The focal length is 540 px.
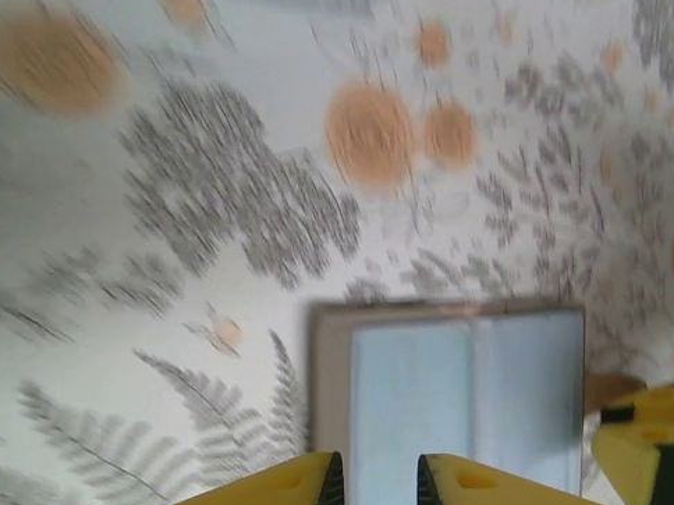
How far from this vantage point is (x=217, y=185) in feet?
0.580

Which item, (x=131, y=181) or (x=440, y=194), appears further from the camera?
(x=440, y=194)

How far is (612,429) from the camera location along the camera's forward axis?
233mm

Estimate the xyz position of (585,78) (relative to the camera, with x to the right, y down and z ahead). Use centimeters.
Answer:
(13.4, -9.4, 28.7)

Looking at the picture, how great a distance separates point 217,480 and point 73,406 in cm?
5.0

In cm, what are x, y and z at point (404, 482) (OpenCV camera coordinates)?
(2.6, 8.8, 20.2)

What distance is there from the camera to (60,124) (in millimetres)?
154

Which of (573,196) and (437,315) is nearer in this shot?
(437,315)

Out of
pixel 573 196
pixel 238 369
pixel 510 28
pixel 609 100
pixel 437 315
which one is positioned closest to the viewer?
pixel 238 369

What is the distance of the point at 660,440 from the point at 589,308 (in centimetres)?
8.8

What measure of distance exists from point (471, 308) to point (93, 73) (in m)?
0.165

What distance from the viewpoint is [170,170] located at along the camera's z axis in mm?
169

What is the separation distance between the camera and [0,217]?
145 millimetres

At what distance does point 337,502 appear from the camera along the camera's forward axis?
0.080 m

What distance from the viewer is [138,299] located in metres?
0.162

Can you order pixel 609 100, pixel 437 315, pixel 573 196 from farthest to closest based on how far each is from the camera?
1. pixel 609 100
2. pixel 573 196
3. pixel 437 315

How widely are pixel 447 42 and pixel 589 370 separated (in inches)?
7.27

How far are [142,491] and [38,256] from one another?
0.243 ft

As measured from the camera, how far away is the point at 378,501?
0.640ft

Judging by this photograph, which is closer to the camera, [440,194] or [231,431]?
[231,431]

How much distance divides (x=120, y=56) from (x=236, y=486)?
0.134 m

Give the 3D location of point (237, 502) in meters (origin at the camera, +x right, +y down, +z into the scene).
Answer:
(-0.013, 0.033, 0.071)

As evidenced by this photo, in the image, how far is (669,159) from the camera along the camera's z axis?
335mm
